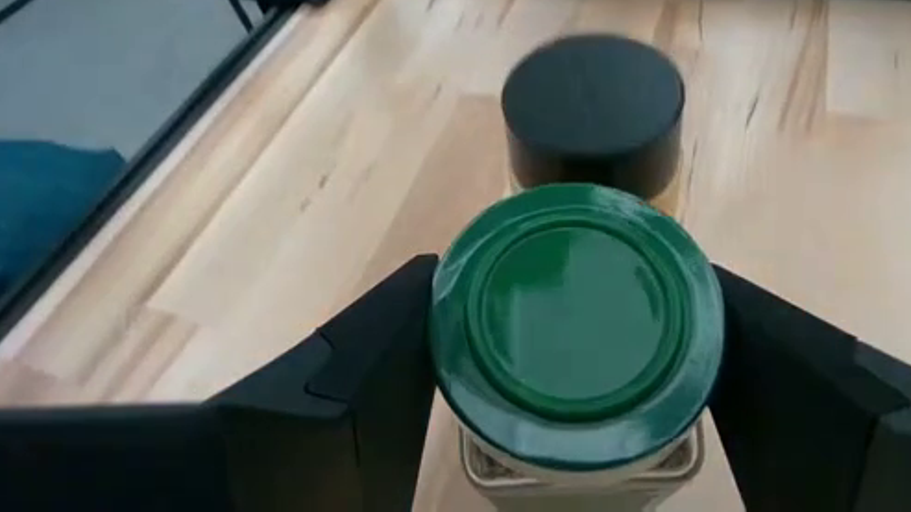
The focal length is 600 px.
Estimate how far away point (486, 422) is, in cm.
7.9
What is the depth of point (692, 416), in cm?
7.8
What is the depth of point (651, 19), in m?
0.339
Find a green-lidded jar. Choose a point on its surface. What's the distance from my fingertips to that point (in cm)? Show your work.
Where the fingertips would meet: pixel (571, 286), depth ≈ 10.9 cm
Green-lidded jar: pixel (577, 318), depth ≈ 8.5 cm
Ahead = object depth - fingertip depth = 8.5 - 10.9 = -2.4 cm
Right of the fingertips ≈ -0.1 cm
Down from the fingertips ≈ 0.1 cm
Straight-line distance = √(ahead² + right² + down²) = √((-2.4)² + (-0.1)² + 0.1²) = 2.4 cm
